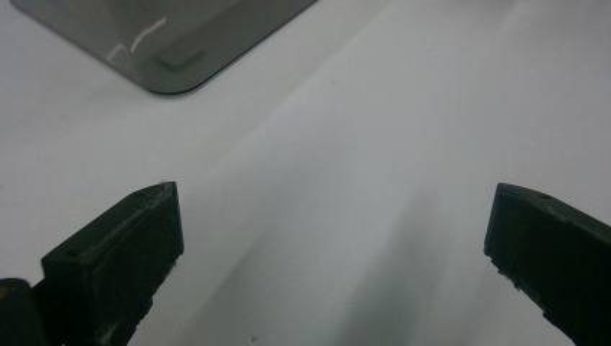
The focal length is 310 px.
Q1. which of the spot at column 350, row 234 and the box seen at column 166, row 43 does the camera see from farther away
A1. The box seen at column 166, row 43.

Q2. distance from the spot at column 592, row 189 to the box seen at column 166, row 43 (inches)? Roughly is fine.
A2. 10 inches.

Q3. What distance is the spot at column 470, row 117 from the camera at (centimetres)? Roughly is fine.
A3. 17 centimetres.

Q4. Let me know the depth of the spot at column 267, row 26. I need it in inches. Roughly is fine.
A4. 8 inches.

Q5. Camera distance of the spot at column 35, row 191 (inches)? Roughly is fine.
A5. 5 inches.

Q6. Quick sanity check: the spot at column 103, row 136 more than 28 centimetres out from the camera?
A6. Nope.

